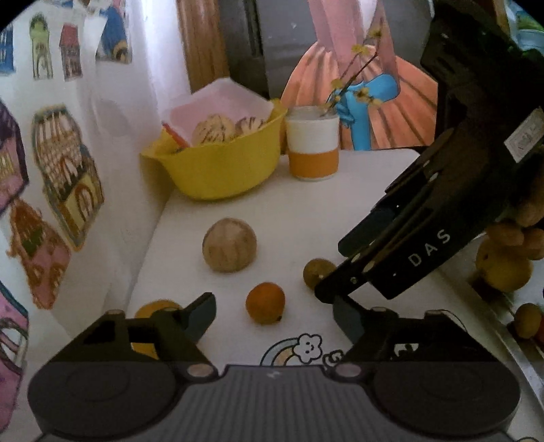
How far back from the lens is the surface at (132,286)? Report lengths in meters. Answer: Depth: 0.217 m.
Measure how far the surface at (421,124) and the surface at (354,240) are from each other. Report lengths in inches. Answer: Estimated: 30.6 in.
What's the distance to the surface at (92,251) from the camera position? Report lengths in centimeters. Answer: That's 15.5 cm.
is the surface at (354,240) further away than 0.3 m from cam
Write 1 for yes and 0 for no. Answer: 0
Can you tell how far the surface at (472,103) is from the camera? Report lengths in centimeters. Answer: That's 8.9 cm.
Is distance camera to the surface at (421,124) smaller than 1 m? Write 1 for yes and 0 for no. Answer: 1
